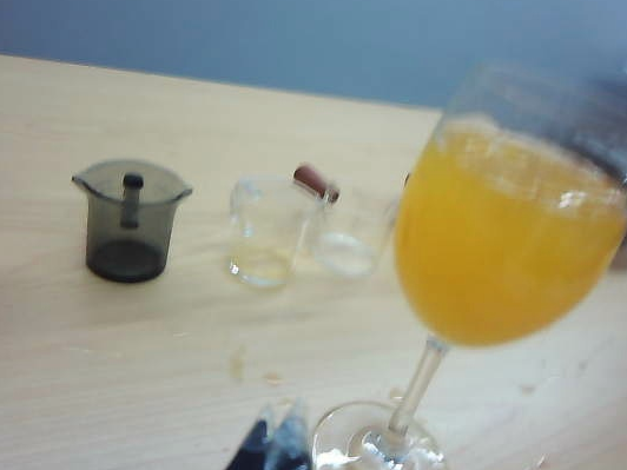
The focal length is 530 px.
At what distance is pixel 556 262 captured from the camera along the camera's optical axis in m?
0.166

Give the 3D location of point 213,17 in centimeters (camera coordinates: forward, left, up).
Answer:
(165.6, 30.7, 67.3)

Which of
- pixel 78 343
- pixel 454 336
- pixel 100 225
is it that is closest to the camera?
pixel 454 336

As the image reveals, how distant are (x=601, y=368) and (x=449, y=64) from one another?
2.036 metres

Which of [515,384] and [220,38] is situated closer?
[515,384]

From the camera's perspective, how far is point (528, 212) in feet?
0.529

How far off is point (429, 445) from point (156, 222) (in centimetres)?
20.3

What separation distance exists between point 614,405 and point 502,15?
215.7 centimetres

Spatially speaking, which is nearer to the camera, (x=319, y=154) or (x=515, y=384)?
(x=515, y=384)

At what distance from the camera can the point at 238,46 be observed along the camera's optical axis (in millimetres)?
1751

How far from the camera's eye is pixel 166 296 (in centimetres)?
34.5

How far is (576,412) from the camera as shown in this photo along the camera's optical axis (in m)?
0.349

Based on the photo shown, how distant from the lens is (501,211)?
164mm

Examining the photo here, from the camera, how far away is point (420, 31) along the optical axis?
2.066 meters

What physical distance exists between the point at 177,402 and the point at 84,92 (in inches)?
17.13

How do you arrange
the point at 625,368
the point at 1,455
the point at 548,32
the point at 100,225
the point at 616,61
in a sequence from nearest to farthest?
the point at 1,455 → the point at 100,225 → the point at 625,368 → the point at 548,32 → the point at 616,61

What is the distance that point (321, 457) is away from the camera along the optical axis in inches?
10.62

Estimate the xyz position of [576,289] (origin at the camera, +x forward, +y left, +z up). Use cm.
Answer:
(17.8, -8.8, -1.8)

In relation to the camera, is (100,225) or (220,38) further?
(220,38)

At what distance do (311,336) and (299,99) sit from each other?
20.09 inches

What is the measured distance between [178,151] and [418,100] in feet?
6.276

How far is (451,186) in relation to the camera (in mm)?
173

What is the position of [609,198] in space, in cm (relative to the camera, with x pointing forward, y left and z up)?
(17.2, -9.6, 1.2)
